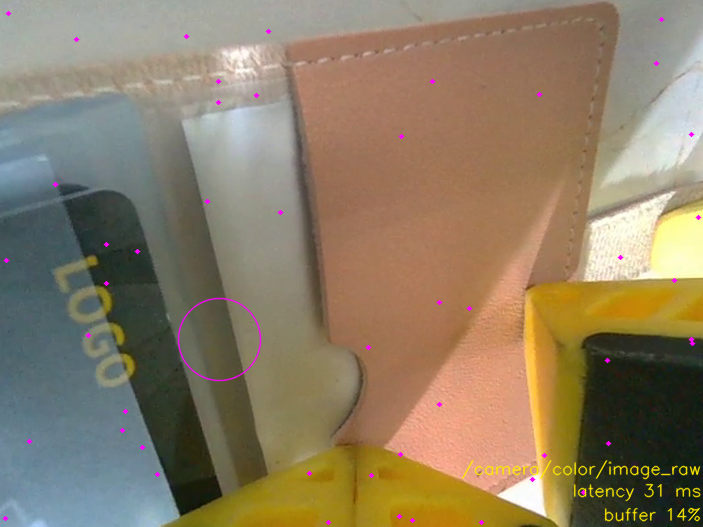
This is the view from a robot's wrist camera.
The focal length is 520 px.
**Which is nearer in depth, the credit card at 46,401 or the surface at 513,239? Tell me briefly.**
The credit card at 46,401 is nearer the lens.

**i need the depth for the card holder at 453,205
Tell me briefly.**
Somewhere near 3.2 inches.

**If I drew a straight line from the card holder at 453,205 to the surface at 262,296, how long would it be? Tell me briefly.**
I get 1.3 inches.

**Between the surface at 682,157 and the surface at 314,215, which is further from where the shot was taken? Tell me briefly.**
The surface at 682,157, it's more distant.

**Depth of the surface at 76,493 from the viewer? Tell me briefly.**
It's 2.5 inches away.

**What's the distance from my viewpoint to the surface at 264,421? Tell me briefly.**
I'd estimate 3.1 inches.

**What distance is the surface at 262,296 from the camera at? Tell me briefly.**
Roughly 2.8 inches.

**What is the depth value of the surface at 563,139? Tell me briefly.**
The depth is 3.5 inches.

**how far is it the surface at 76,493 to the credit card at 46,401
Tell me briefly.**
It's about 0.6 inches.

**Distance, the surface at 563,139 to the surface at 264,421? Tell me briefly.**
Around 2.7 inches.

